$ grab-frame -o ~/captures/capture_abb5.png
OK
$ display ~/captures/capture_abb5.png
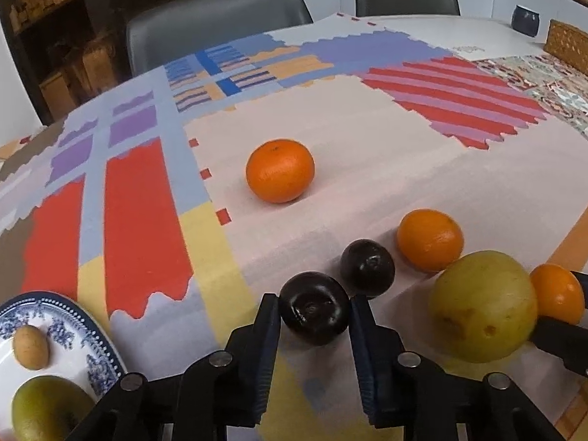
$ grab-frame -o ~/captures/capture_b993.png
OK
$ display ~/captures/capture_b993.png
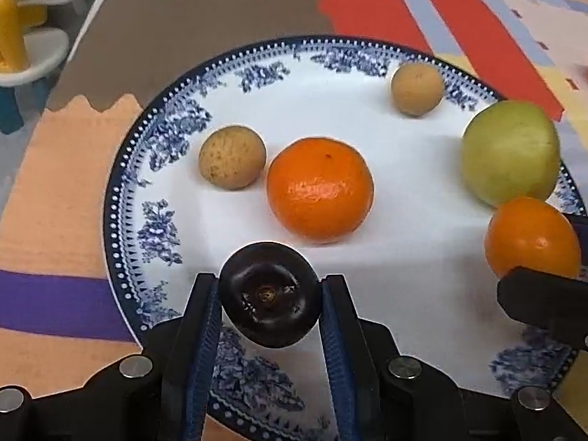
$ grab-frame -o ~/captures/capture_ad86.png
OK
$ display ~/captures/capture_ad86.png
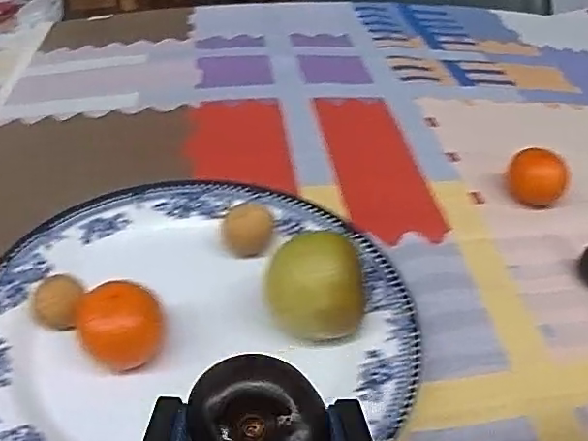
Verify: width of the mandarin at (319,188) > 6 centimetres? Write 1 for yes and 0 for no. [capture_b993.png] 0
